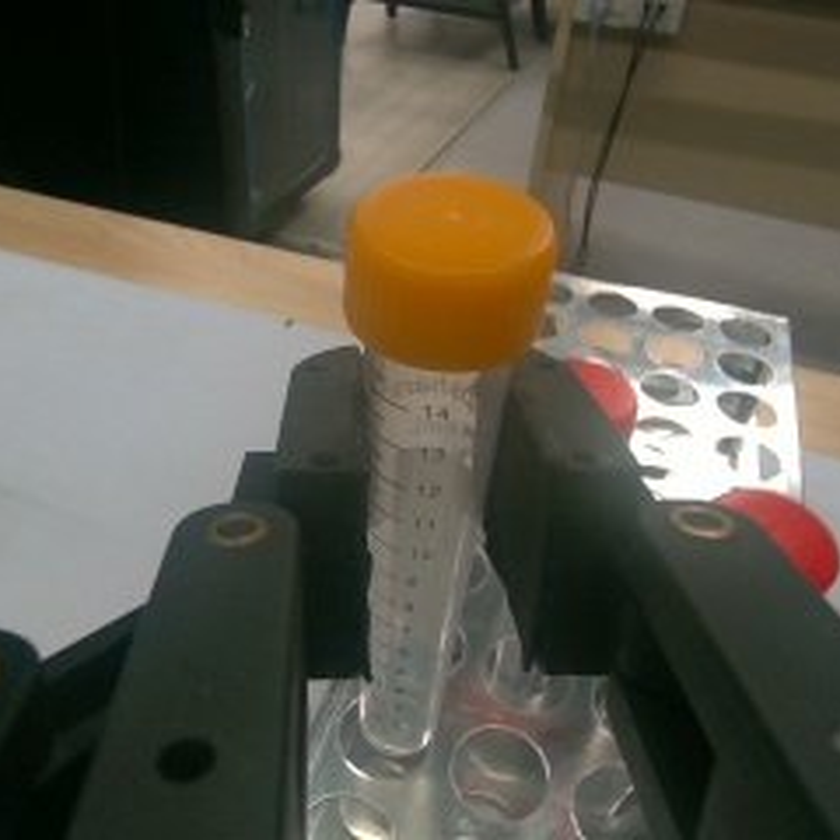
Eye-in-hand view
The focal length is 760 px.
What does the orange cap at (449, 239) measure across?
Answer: About 0.018 m.
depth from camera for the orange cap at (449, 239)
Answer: About 0.066 m.
